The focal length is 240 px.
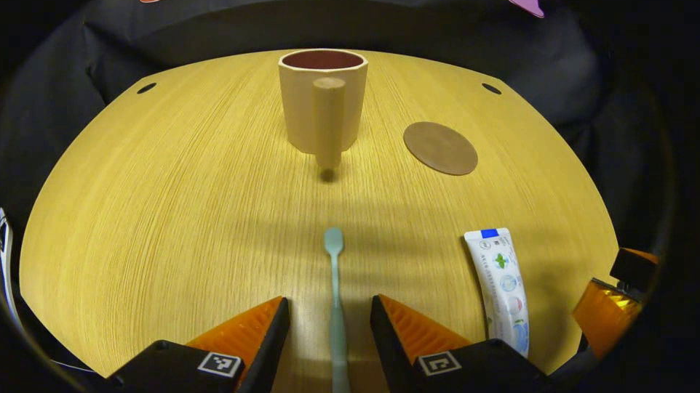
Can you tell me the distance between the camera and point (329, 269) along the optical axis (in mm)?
158

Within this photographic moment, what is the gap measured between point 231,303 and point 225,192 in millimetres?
110

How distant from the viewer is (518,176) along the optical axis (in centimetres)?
24.3

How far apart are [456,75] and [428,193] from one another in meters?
0.424

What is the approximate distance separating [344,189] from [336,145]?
0.154 feet

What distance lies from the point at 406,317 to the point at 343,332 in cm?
4.8

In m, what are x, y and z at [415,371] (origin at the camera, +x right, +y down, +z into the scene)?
(0.027, 0.073, 0.060)

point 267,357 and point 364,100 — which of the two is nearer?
point 267,357

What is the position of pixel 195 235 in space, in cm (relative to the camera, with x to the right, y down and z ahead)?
(-12.7, 3.6, 15.9)

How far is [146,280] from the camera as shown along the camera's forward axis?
4.95 inches

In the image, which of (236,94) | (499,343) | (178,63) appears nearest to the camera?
(499,343)

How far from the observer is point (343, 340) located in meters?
0.124

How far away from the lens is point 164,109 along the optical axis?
271 mm

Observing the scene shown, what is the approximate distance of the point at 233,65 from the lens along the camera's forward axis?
1.250 feet

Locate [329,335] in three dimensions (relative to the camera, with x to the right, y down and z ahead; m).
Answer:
(-0.012, 0.104, 0.128)

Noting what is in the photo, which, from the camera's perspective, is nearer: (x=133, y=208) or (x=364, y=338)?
(x=364, y=338)

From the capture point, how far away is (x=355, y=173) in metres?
0.214

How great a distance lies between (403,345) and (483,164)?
0.244 meters

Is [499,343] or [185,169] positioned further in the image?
[185,169]

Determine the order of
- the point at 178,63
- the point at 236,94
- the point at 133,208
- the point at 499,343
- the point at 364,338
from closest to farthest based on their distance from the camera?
the point at 499,343 → the point at 364,338 → the point at 133,208 → the point at 236,94 → the point at 178,63

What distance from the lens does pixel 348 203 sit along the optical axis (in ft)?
0.631

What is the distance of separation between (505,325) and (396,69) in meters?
0.481

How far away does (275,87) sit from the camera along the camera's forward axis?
1.020 feet
